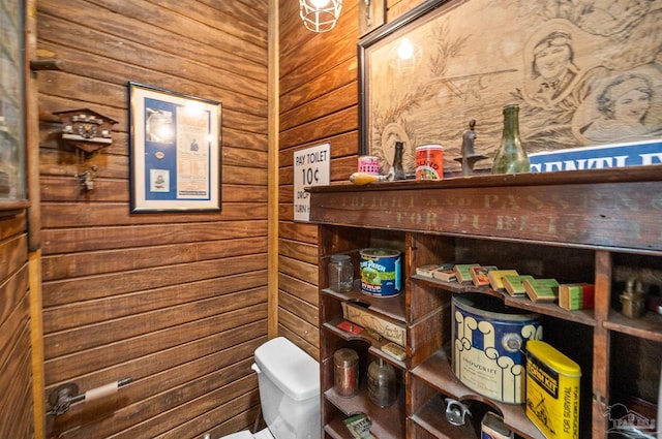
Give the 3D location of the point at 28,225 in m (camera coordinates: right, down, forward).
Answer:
(-1.13, 0.02, 1.02)

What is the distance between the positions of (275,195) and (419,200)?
127cm

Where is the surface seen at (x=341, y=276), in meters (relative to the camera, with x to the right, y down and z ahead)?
(0.04, 0.22, 1.05)

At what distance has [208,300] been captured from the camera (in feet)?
5.30

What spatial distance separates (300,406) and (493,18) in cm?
161

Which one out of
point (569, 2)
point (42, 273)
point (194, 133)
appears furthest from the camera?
point (194, 133)

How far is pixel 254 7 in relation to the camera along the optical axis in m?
1.76

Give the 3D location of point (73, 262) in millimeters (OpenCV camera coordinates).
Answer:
(-1163, 197, 1241)

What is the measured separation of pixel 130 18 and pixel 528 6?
1.68 meters

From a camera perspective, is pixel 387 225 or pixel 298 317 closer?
pixel 387 225

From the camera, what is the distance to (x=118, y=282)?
1.35m

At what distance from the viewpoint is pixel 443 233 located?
2.18ft

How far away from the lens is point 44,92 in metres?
1.15

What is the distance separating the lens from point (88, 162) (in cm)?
126

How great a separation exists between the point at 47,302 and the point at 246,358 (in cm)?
105

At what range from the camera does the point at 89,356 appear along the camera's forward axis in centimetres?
128

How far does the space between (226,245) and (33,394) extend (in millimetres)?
967

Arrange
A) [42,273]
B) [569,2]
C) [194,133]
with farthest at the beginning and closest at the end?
1. [194,133]
2. [42,273]
3. [569,2]

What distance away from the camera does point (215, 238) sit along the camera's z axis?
1638mm

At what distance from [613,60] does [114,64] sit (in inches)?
72.7

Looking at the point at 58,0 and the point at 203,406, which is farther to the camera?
the point at 203,406

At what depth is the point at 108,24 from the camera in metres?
1.29

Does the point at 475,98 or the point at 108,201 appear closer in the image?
the point at 475,98
